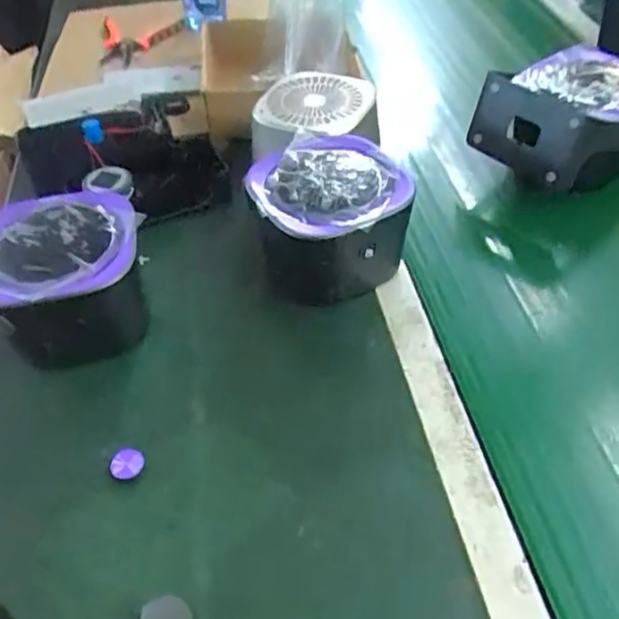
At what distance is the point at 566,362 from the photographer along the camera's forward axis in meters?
0.885

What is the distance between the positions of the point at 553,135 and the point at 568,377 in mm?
356

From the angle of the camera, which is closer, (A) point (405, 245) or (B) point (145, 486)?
(B) point (145, 486)

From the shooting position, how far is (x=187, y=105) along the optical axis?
0.823 metres

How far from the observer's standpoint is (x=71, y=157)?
77.2 cm

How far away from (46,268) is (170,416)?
15.8 cm

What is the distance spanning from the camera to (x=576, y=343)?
0.871m

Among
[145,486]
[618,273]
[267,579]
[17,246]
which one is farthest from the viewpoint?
[618,273]

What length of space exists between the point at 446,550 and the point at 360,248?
0.852 feet

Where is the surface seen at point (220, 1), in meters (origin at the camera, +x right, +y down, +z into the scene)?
(-0.128, -0.444, 0.950)

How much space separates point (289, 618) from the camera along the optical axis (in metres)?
0.439

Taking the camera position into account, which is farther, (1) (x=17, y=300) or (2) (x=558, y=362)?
(2) (x=558, y=362)

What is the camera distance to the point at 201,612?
44.1 cm

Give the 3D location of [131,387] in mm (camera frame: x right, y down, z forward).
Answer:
(-150, 66, 555)

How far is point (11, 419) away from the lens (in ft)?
1.791

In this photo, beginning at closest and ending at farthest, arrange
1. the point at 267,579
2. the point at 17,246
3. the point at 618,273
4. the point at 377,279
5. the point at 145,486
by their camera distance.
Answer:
the point at 267,579 < the point at 145,486 < the point at 17,246 < the point at 377,279 < the point at 618,273

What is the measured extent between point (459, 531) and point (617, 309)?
48.8cm

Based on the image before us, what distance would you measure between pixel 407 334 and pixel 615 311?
0.374m

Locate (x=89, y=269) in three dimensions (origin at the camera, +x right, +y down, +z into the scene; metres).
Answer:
(-0.180, -0.033, 0.540)

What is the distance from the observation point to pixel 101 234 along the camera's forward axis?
57.3 cm

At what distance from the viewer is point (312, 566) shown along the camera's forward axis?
0.464 metres

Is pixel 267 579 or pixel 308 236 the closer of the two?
pixel 267 579

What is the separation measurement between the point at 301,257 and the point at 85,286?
187 mm
